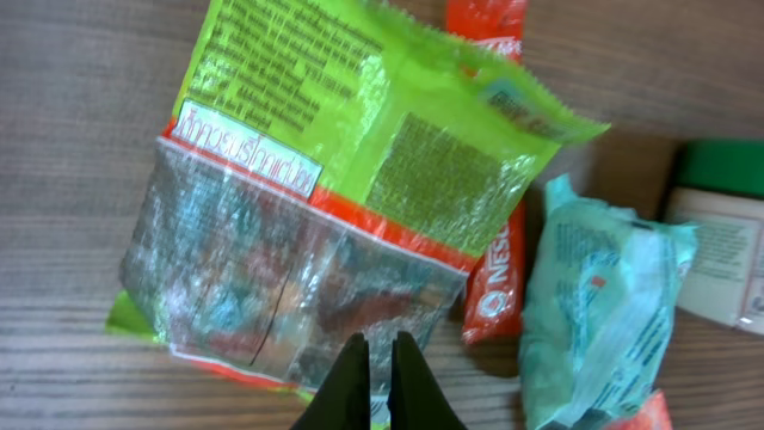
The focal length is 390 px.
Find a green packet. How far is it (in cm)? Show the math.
Pixel: (362, 137)
Edges: (285, 386), (423, 26)
Size in the image = sqrt((423 - 285)^2 + (386 - 26)^2) = 386 px
Real size: about 13.7 cm
Distance from the camera = focal length * real size / size in the image = 390 * 13.7 / 386 = 13.8 cm
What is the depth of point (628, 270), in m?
0.160
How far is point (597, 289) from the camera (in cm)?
16.5
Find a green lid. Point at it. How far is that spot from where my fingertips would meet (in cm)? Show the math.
Where the fingertips would meet: pixel (380, 353), depth: about 9.5 cm
Green lid: pixel (720, 166), depth: about 17.3 cm
Forward = object depth - fingertip depth = 17.3 - 9.5 = 7.8 cm
Right of the fingertips: about 15.3 cm
Down from the fingertips: about -5.6 cm
Distance = sqrt(forward^2 + right^2 + down^2) = sqrt(7.8^2 + 15.3^2 + (-5.6)^2) = 18.1 cm
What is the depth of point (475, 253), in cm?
16.7
